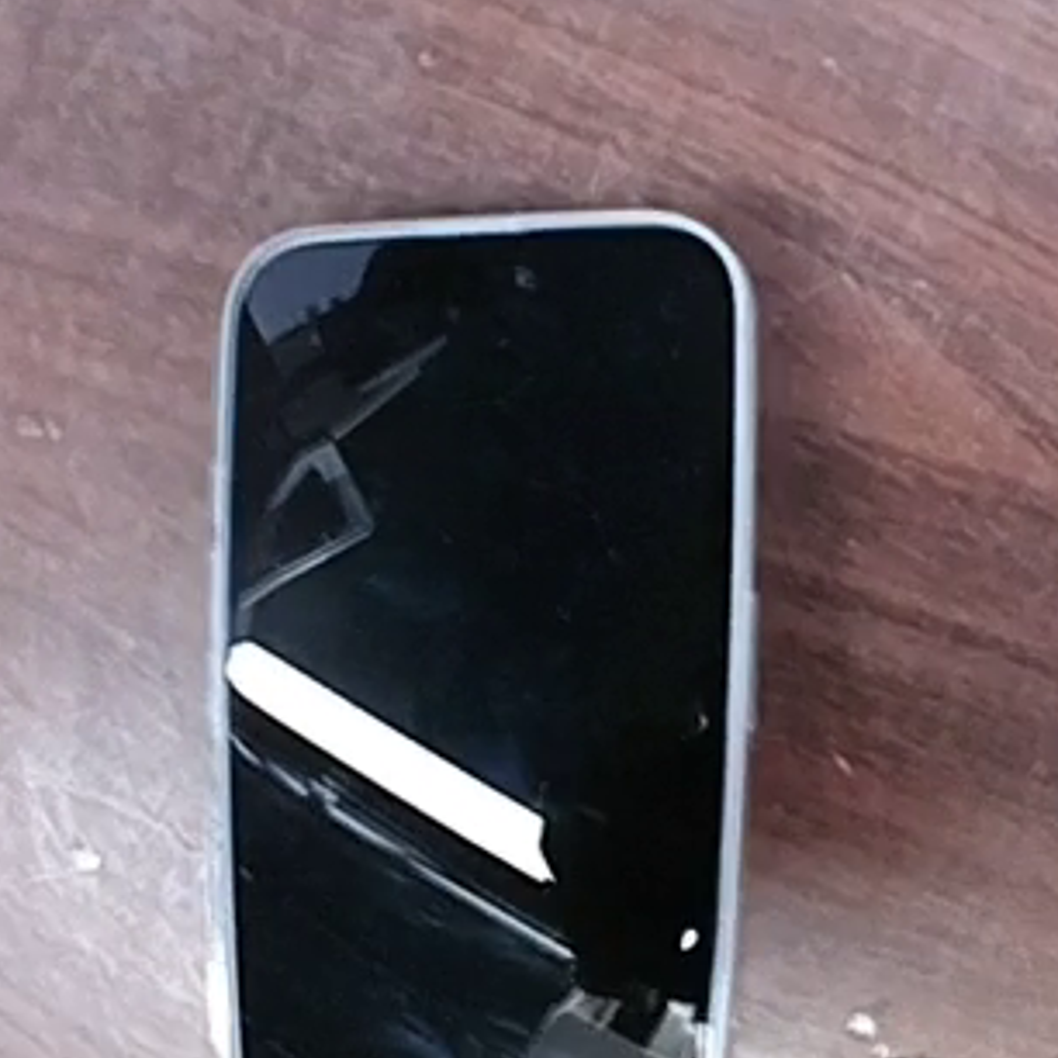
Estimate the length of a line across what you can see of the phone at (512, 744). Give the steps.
Real span: about 7.1 cm
Opposite edges: (221, 741), (746, 748)
Span in the image = sqrt((746 - 221)^2 + (748 - 741)^2) = 525 px
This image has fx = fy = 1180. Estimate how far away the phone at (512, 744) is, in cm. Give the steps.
Distance = focal length * real span / span in the image = 1180 * 7.1 / 525 = 16.0 cm
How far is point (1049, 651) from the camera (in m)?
0.15
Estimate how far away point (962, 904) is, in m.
0.15
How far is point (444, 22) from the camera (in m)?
0.17
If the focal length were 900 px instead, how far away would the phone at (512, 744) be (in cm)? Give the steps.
Distance = focal length * real span / span in the image = 900 * 7.1 / 525 = 12.2 cm
